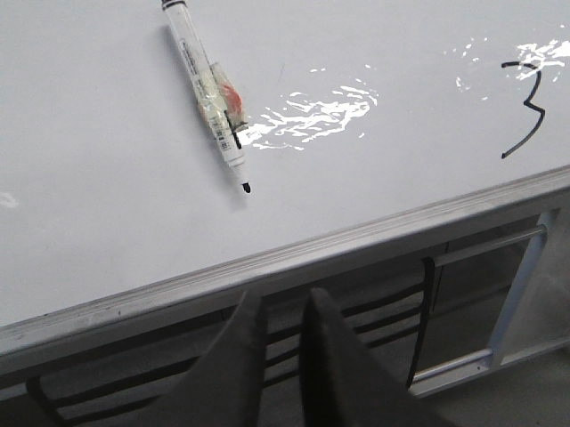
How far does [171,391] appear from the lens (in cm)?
6.8

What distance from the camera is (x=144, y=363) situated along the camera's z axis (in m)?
0.412

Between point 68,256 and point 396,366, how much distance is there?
426mm

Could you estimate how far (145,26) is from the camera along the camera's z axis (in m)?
0.298

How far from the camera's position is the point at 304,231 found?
33.5cm

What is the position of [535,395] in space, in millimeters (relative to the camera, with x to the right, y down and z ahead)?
(586, 468, 1038)

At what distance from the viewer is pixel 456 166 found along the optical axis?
1.160ft

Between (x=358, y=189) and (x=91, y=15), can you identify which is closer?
(x=91, y=15)

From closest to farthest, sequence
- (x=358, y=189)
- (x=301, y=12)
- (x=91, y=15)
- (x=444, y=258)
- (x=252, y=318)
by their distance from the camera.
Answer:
(x=252, y=318)
(x=91, y=15)
(x=301, y=12)
(x=358, y=189)
(x=444, y=258)

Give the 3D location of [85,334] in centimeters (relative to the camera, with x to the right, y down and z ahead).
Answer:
(-14.1, 9.7, 31.2)

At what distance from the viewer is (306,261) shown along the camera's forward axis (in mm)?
336

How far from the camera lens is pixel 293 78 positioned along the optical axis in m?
0.321

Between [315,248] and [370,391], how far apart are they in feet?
0.877

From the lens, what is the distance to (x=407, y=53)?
336 millimetres

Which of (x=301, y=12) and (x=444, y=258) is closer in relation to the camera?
(x=301, y=12)

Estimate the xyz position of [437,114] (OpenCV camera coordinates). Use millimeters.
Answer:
(119, -64, 346)

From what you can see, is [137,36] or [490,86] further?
[490,86]

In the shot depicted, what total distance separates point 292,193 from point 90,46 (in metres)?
0.170

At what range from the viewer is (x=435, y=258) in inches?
18.02

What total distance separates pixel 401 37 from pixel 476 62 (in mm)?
65

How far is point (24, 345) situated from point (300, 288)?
0.228m

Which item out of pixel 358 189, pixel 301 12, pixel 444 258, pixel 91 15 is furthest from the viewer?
pixel 444 258
